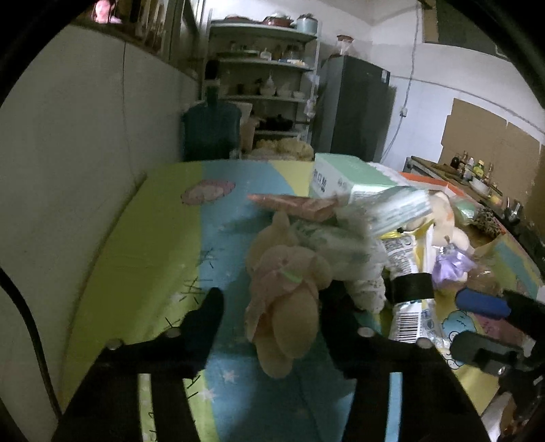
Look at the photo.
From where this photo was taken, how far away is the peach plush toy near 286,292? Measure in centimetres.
About 8.9 centimetres.

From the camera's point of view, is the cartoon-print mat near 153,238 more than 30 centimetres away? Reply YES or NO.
NO

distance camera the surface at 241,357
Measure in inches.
Around 4.6 inches.

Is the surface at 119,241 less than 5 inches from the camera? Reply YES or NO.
NO

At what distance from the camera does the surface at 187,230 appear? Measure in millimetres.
211 millimetres, roughly.

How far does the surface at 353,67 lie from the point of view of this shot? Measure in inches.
I'd estimate 50.3 inches.

